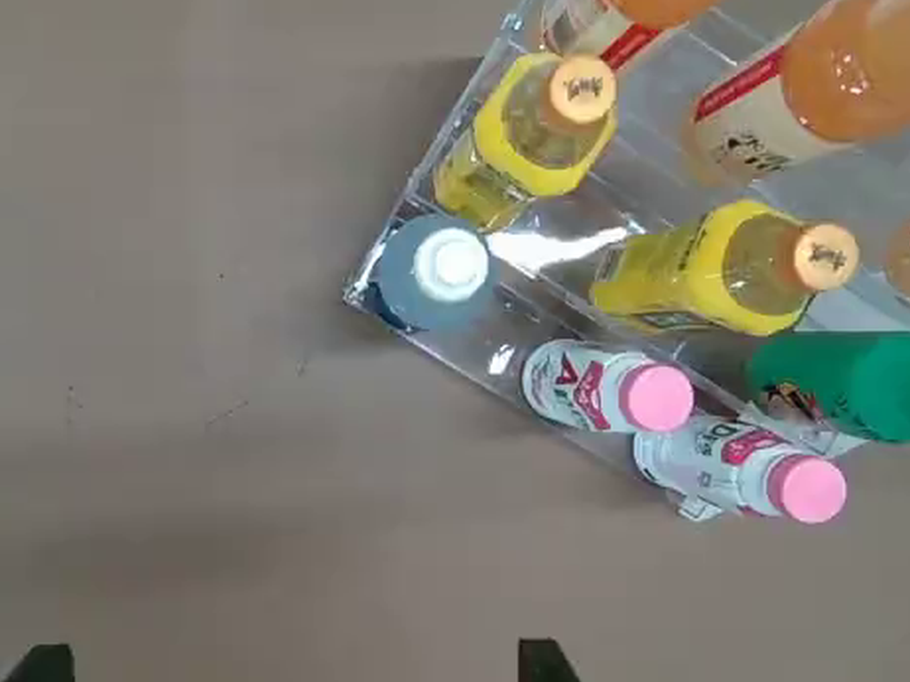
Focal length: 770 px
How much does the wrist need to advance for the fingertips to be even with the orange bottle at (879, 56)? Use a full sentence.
Ignoring sideways offset, the orange bottle at (879, 56) is ahead of the fingertips along the gripper's axis by 15.8 cm.
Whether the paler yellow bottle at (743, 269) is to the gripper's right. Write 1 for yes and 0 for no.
1
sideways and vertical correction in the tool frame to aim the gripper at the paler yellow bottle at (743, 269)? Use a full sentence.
To center the paler yellow bottle at (743, 269) on the tool axis, the gripper moves 19.5 cm to the right and 8.3 cm up.
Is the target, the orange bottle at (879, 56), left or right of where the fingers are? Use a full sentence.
In this image, the orange bottle at (879, 56) sits on the gripper's right.
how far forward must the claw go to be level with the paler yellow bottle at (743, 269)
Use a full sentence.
The approach-axis offset between the TCP and the paler yellow bottle at (743, 269) is 21.2 cm.
